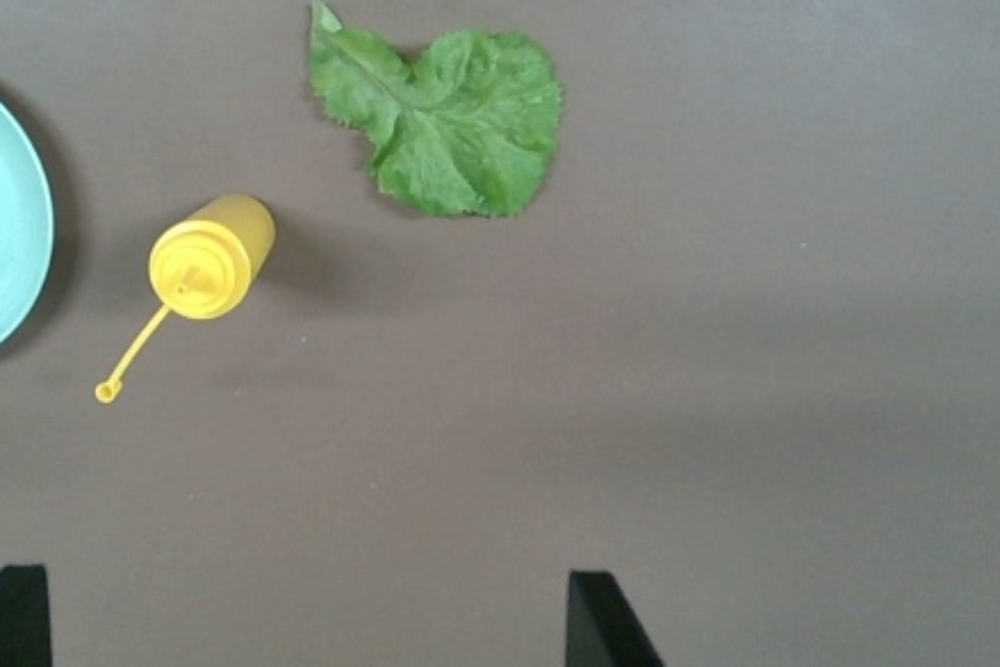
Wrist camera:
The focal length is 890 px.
Which edge of the image, left or right, should be trimmed inward to remove the yellow squeeze bottle located at (210, 256) while keeping the green lettuce leaf?
Left.
A person facing toward the camera: which side of the yellow squeeze bottle located at (210, 256) is the green lettuce leaf on for them, left or right?
Left.
